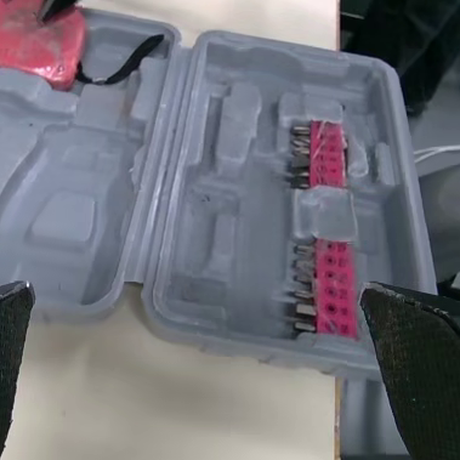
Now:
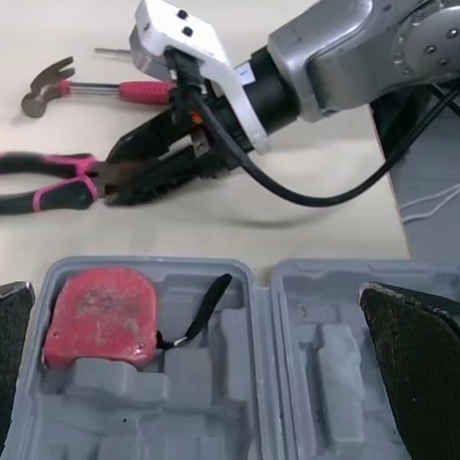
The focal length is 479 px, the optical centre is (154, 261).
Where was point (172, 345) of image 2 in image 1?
[92, 81]
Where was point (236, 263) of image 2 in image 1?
[168, 26]
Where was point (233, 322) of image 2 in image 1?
[151, 64]
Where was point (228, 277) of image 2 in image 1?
[159, 38]
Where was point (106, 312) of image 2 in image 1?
[31, 31]
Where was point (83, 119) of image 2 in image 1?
out of view
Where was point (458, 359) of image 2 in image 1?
on the gripper
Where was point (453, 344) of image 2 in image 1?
on the gripper
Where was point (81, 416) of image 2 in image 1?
out of view
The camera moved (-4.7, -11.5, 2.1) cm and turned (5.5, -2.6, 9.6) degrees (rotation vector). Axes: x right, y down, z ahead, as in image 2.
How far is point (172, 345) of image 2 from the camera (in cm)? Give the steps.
Match in image 1: (92, 81)
Lens distortion: small
Corrected for the turn = (92, 81) rotated by (-5.5, 2.6, -9.6) degrees = (91, 143)
Shift in y = 143 − 345 = -202 px
Pixels from centre = 143 − 261 = -118 px
Depth = (focal length × move down − pixels from centre × move ahead) / shift = (479 × (-11.5) − (-118) × 2.1) / (-202) = (-5508.5 − (-247.8)) / (-202) = -5260.7 / (-202) = 26.0 cm
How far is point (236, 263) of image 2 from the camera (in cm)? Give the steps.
Match in image 1: (168, 26)
Lens distortion: small
Corrected for the turn = (168, 26) rotated by (-5.5, 2.6, -9.6) degrees = (155, 79)
Shift in y = 79 − 263 = -184 px
Pixels from centre = 79 − 261 = -182 px
Depth = (focal length × move down − pixels from centre × move ahead) / shift = (479 × (-11.5) − (-182) × 2.1) / (-184) = (-5508.5 − (-382.2)) / (-184) = -5126.3 / (-184) = 27.9 cm
